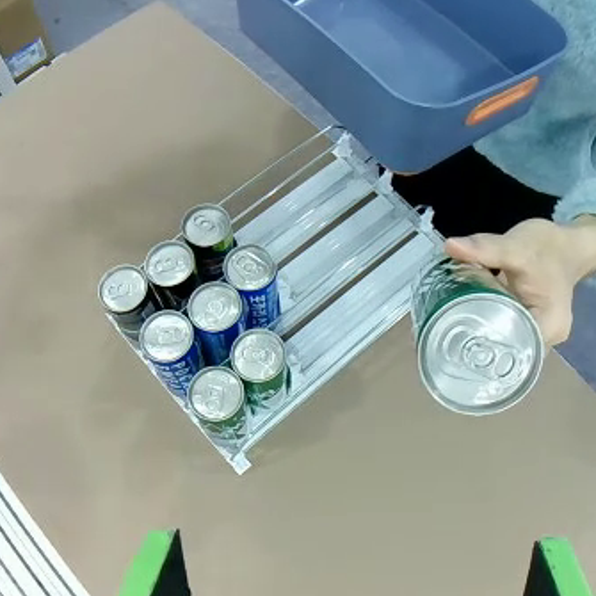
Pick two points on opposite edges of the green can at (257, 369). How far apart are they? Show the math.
Actual size ≈ 4.4 cm
Endpoints: (241, 377), (285, 357)
Size in the image = √((285 - 241)² + (377 - 357)²) = 48 px
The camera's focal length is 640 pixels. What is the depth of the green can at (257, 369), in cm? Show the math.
Distance from the camera = focal length · actual size / size in the image = 640 · 4.4 / 48 = 58.7 cm
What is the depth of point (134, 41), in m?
0.863
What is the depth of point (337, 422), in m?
0.716
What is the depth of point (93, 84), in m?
0.835
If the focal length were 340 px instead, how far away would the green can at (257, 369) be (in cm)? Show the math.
Distance from the camera = focal length · actual size / size in the image = 340 · 4.4 / 48 = 31.2 cm
